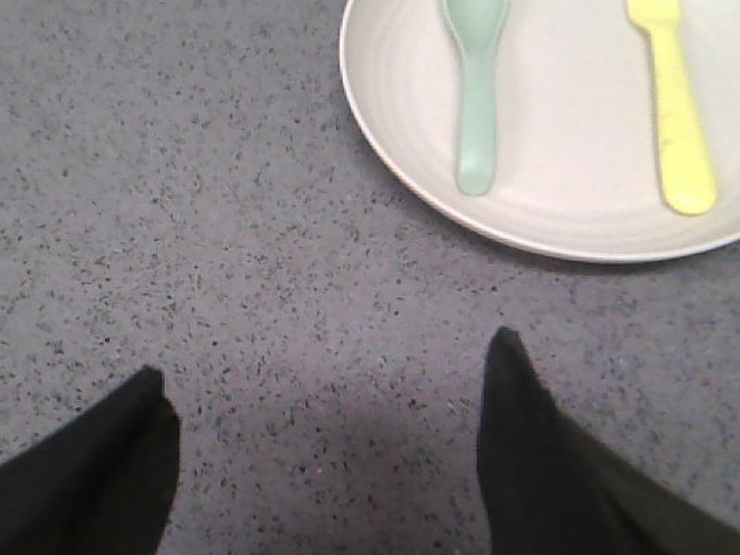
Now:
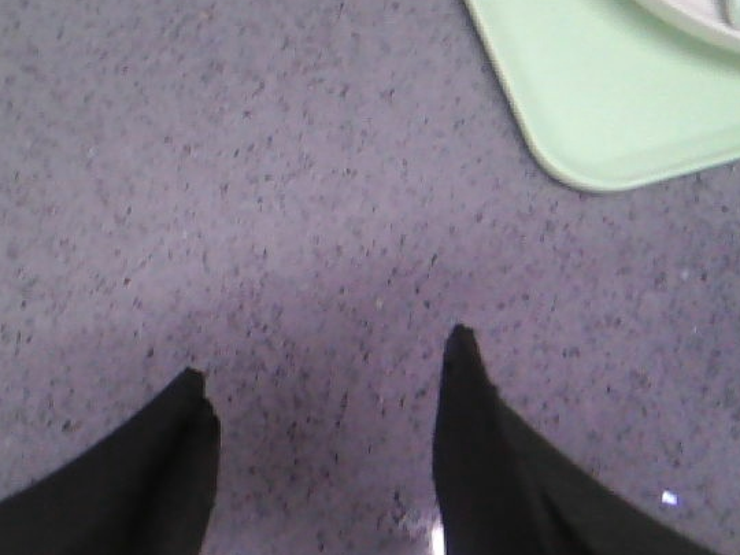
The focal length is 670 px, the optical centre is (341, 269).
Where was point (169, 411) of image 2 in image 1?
on the gripper
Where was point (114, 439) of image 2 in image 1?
on the gripper
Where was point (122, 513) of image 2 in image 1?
on the gripper
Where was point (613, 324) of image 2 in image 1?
out of view
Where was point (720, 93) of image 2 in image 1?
out of view
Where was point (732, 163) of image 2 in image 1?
out of view
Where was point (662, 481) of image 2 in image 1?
out of view
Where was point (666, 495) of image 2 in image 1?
out of view
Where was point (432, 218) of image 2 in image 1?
out of view
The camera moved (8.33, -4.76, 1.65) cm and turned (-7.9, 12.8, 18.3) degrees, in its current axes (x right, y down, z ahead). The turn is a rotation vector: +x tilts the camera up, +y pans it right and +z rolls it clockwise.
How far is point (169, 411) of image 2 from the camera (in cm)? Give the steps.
In image 1: it moves with the camera, so can't triangulate
Depth by eye ≈ 10.0 cm
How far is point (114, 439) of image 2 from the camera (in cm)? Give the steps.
In image 1: it moves with the camera, so can't triangulate
Depth by eye ≈ 9.2 cm
